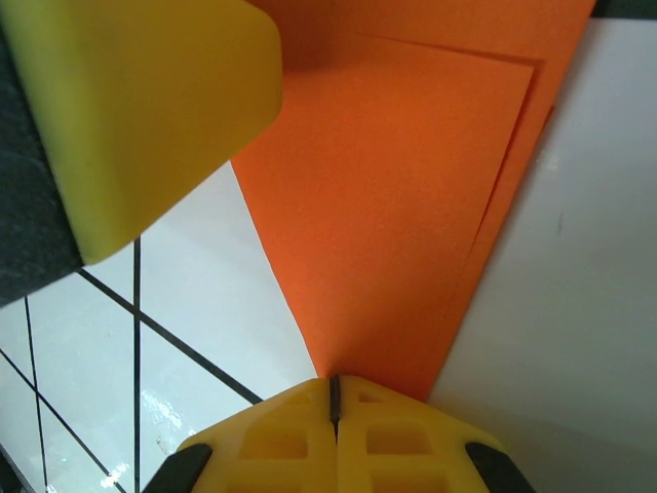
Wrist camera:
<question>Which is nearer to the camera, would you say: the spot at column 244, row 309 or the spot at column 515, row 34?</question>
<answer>The spot at column 515, row 34</answer>
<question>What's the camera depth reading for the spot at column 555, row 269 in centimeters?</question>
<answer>About 6.3 centimetres</answer>
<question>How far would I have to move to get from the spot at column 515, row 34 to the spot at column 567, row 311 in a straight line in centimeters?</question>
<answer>About 4.2 centimetres</answer>
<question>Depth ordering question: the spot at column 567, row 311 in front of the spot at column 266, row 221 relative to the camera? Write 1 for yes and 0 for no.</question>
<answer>1</answer>
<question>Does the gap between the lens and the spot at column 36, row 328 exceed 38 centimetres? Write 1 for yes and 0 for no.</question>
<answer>0</answer>
